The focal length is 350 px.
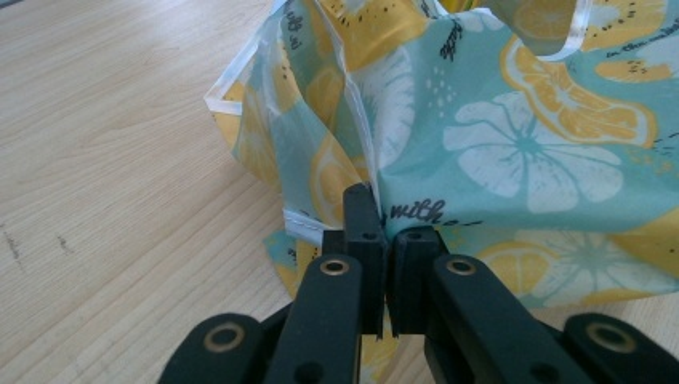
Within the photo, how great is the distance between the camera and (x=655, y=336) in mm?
165

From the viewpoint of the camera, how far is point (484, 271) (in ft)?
0.23

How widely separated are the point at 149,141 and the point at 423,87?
0.21m

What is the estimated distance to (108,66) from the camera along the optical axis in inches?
11.27

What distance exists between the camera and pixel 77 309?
0.569ft

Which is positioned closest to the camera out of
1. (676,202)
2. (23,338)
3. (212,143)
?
(676,202)

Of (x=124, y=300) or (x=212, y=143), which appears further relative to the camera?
(x=212, y=143)

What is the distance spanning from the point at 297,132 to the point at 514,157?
0.07 m

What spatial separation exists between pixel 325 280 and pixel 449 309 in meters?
0.02

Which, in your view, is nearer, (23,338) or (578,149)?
(578,149)

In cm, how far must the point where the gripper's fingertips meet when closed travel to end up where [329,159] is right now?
2.3

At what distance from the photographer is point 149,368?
158mm

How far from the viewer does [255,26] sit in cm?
31.7

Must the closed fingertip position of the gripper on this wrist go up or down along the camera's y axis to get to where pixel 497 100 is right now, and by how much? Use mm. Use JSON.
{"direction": "up", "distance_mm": 33}

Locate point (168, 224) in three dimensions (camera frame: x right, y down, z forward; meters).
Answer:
(-0.099, 0.019, 0.201)

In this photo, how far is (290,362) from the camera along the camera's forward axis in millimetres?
49

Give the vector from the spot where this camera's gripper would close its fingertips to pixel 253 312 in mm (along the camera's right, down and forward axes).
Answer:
(-52, 52, 58)

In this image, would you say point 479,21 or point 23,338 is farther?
point 23,338

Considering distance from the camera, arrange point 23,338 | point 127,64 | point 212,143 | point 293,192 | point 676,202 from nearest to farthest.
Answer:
1. point 676,202
2. point 293,192
3. point 23,338
4. point 212,143
5. point 127,64

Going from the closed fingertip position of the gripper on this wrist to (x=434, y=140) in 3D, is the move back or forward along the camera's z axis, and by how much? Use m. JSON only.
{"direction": "back", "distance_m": 0.018}

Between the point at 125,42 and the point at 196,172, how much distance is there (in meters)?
0.18

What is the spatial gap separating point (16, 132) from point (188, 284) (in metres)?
0.19

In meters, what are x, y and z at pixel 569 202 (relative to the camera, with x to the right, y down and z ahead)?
(0.063, 0.003, 0.095)

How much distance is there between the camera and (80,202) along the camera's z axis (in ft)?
0.69

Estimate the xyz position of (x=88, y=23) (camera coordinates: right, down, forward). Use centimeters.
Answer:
(-23.6, -15.9, 32.4)

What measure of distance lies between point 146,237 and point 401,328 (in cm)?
16.9

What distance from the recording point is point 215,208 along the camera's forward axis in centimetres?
20.6
